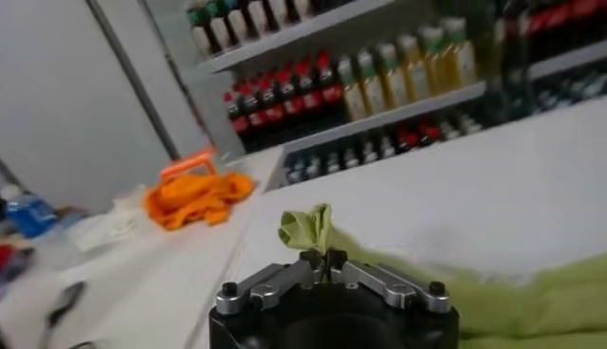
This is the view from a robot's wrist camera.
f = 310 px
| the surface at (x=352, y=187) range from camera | 55.5cm |
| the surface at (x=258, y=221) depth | 57.3cm |
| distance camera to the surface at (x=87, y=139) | 185.7cm |
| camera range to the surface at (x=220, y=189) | 70.4cm |
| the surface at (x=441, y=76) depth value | 101.0cm |
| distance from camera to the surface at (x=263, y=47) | 102.6cm |
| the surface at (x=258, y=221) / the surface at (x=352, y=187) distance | 18.1cm |
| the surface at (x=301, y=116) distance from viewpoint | 111.3cm |
